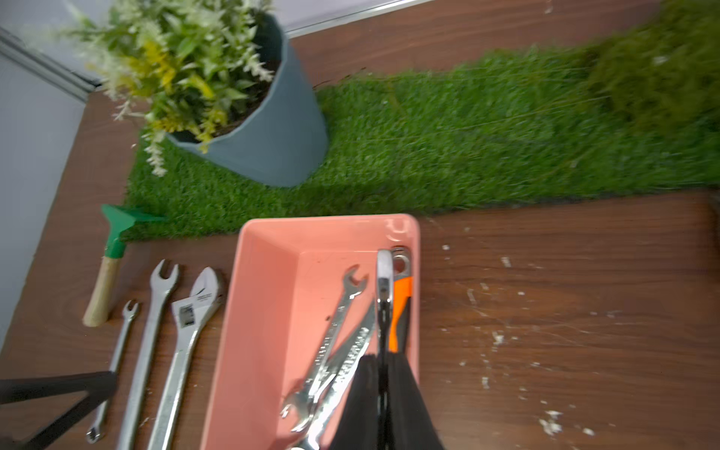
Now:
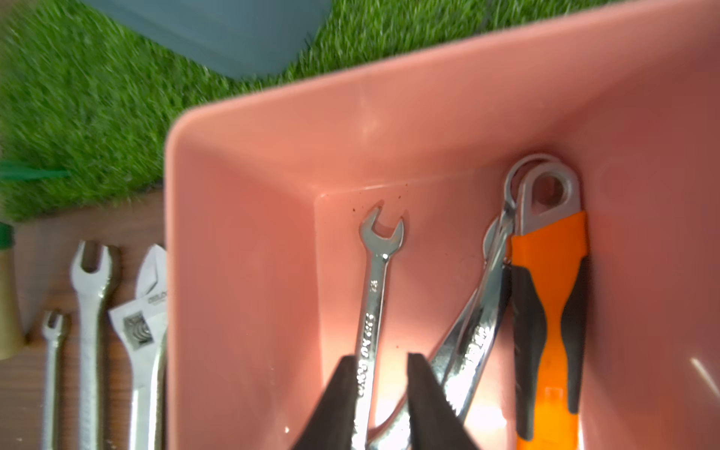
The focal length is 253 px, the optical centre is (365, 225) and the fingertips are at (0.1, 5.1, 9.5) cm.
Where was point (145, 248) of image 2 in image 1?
[201, 268]
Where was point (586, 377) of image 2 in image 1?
[407, 343]
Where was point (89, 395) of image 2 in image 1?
[145, 356]
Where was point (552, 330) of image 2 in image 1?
[394, 327]
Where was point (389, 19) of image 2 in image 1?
[348, 172]
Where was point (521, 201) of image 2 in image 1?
[391, 268]
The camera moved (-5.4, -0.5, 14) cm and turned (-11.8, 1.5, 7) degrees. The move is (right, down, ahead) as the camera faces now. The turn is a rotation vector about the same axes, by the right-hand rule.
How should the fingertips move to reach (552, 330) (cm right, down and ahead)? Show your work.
In image 1: (394, 327)
Lens distortion: small
With the camera's turn undone = (394, 327) rotated by (11.8, -1.5, -7) degrees = (394, 267)
Shift in x = 394 - 552 = -158 px
Pixels from centre = 394 - 365 = 29 px
Depth = (focal length × move right - pixels from centre × move ahead) / shift = (253 × (-5.4) - 29 × 14) / (-158) = (-1366.2 - 406) / (-158) = -1772.2 / (-158) = 11.2 cm
Right of the camera ≈ 8.3 cm
Down from the camera ≈ 4.4 cm
Offset = (right, down, depth) - fingertips = (8.3, 4.4, 11.2) - (0.1, 5.1, 9.5) = (8.2, -0.7, 1.7) cm
Between the fingers? no
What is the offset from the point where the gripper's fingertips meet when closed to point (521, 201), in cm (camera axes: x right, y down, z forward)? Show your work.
In image 1: (391, 268)
Lens distortion: small
With the camera's turn undone = (391, 268) rotated by (11.8, -1.5, -7) degrees = (386, 213)
Shift in x = 386 - 521 = -135 px
Pixels from centre = 386 - 365 = 21 px
Depth = (focal length × move right - pixels from centre × move ahead) / shift = (253 × (-5.4) - 21 × 14) / (-135) = (-1366.2 - 294) / (-135) = -1660.2 / (-135) = 12.3 cm
Right of the camera = (x - centre x) × depth / focal length = (521 - 365) × 12.3 / 253 = 7.6 cm
Down from the camera = (y - centre y) × depth / focal length = (201 - 225) × 12.3 / 253 = -1.2 cm
Offset = (right, down, depth) - fingertips = (7.6, -1.2, 12.3) - (0.1, 5.1, 9.5) = (7.5, -6.3, 2.8) cm
Between the fingers? no
